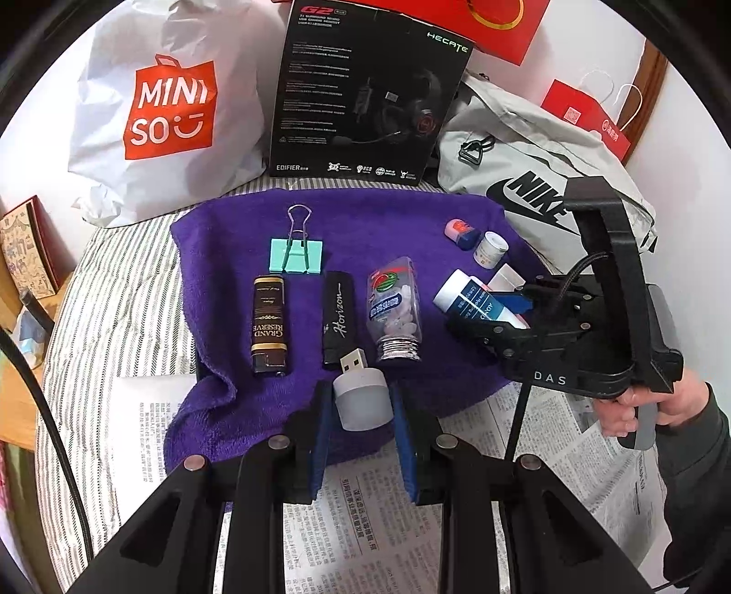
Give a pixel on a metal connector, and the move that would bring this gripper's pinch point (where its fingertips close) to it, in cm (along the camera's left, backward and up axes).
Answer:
(352, 362), offset (0.4, -0.5, 1.3)

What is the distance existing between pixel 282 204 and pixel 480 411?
240 mm

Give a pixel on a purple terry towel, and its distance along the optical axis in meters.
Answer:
(389, 229), 0.280 meters

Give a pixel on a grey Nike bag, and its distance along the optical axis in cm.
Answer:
(526,160), 28.9 cm

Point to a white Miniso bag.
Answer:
(169,110)

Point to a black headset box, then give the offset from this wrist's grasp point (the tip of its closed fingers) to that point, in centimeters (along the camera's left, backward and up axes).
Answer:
(366, 92), offset (-0.6, -10.8, 28.7)

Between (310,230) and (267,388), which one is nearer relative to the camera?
(267,388)

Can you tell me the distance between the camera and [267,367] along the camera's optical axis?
6.39 inches

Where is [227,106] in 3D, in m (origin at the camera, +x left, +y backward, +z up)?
(0.115, -0.168, 0.181)

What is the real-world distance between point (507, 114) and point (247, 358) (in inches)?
15.02

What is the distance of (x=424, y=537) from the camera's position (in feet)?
0.42

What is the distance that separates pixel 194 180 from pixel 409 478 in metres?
0.29

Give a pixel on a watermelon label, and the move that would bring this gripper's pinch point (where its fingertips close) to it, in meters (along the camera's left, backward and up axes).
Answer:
(395, 311), offset (-0.022, -0.048, 0.039)

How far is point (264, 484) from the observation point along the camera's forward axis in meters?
0.06

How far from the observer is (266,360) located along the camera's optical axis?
0.16 m

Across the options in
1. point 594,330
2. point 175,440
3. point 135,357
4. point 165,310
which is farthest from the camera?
point 165,310

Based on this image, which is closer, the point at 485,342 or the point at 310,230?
the point at 485,342

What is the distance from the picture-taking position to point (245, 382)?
154 millimetres

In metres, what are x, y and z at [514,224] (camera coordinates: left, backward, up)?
(-0.217, -0.340, 0.133)

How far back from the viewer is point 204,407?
116 millimetres

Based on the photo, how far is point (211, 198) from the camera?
10.02 inches

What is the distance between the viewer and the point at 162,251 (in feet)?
0.69

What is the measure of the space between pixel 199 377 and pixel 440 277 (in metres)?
0.22
